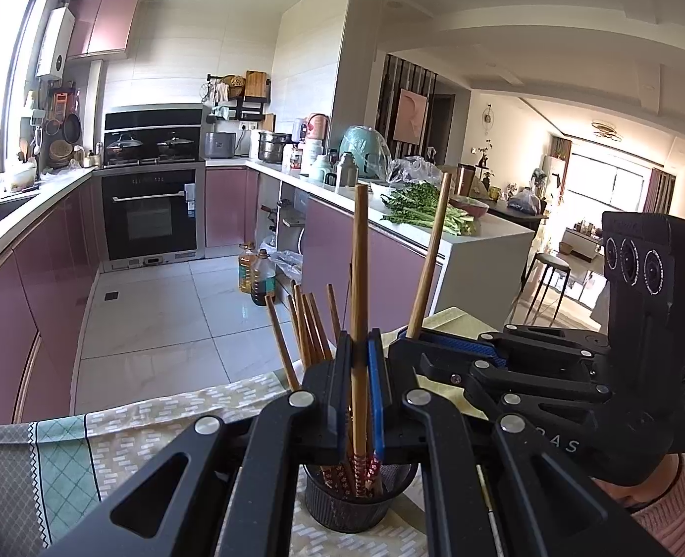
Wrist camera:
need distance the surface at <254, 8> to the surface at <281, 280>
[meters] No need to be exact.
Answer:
I get 2.5 m.
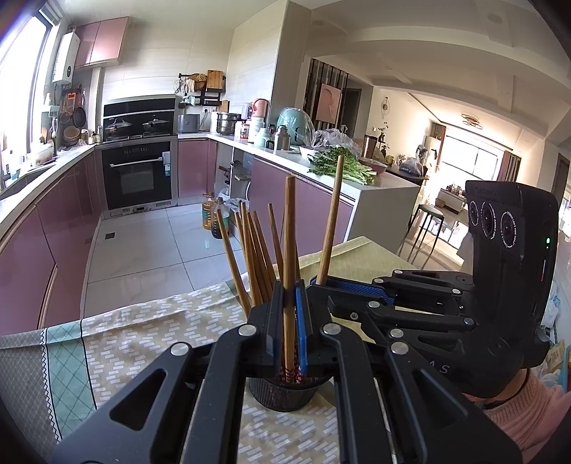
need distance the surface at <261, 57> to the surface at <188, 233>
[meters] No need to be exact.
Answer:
I get 1.8 m.
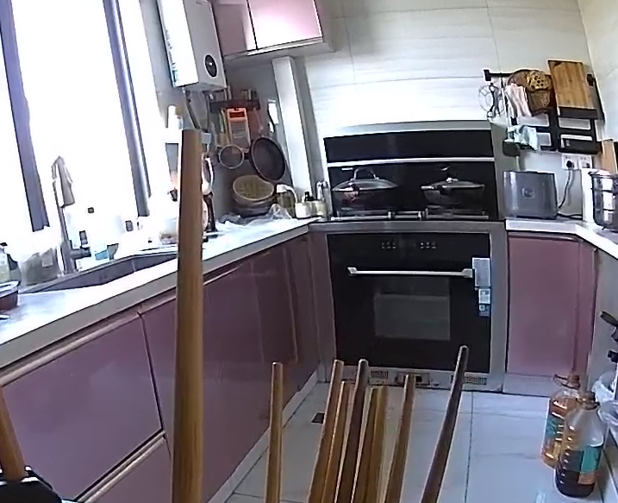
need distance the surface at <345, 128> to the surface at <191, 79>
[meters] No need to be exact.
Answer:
I get 0.8 m.
